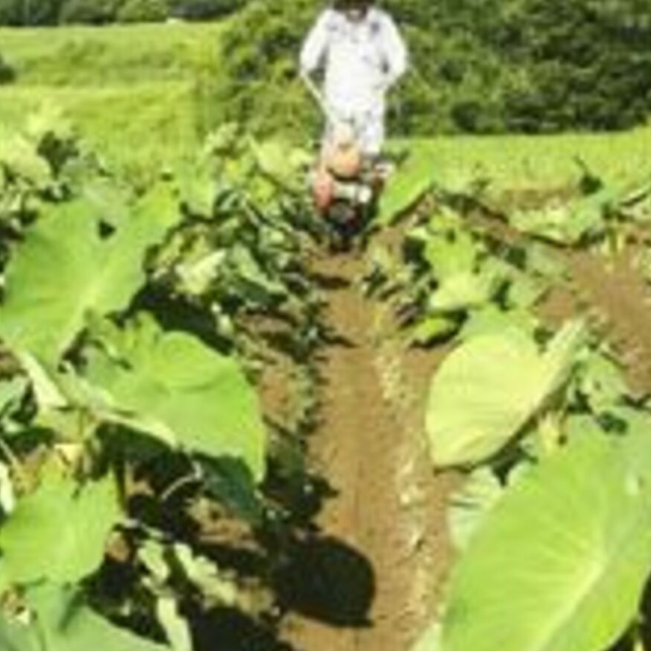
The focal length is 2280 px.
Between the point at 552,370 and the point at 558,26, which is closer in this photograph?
the point at 552,370

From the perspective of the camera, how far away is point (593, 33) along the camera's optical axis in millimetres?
43663

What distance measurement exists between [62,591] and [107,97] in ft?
104

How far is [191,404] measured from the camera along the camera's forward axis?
15.9ft

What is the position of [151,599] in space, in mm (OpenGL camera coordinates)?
(-395, -619, -5158)

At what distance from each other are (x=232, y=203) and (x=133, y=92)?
27.8 meters

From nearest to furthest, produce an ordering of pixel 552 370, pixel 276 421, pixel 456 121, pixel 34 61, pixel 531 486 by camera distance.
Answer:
pixel 531 486
pixel 552 370
pixel 276 421
pixel 456 121
pixel 34 61

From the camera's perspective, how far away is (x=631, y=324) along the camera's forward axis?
30.3 ft

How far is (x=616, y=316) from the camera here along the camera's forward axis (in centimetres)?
945

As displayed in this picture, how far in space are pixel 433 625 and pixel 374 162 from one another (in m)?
7.39

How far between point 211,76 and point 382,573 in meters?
31.1

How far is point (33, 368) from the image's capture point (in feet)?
15.6

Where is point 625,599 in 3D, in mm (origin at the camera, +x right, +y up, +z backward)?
(454, -415, -3459)

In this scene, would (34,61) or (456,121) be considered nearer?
(456,121)

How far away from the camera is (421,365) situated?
8.74 metres

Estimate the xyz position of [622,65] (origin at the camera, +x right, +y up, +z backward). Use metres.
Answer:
(5.56, 4.88, -42.64)

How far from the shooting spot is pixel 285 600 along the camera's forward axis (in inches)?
230

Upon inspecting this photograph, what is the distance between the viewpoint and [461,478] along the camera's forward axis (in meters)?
6.60

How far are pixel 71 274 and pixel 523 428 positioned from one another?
1.35 m

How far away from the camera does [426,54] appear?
41.1 m

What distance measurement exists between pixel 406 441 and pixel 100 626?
4.06m

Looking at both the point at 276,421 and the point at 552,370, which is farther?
the point at 276,421

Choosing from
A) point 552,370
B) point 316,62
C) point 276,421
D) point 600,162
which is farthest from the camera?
point 600,162
